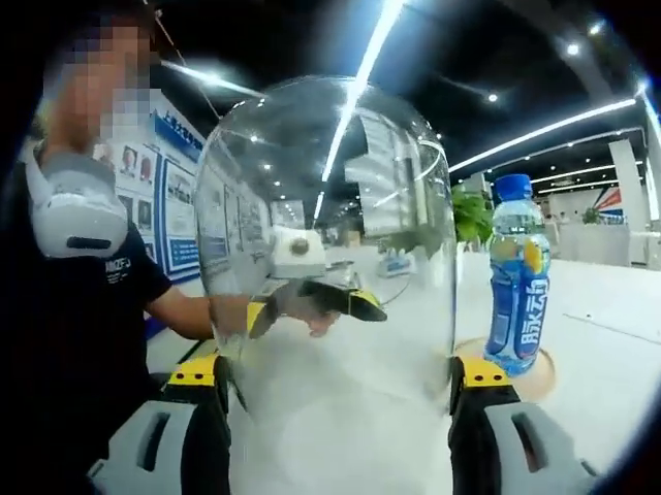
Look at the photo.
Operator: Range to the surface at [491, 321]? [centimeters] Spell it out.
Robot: Thirty-three centimetres
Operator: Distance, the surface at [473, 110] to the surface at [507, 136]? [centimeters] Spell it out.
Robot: One hundred three centimetres
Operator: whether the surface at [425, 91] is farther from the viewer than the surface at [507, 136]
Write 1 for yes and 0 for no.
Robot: 0
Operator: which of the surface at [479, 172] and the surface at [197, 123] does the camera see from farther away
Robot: The surface at [479, 172]
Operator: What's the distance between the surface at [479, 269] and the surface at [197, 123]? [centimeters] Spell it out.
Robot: Three hundred twenty-four centimetres
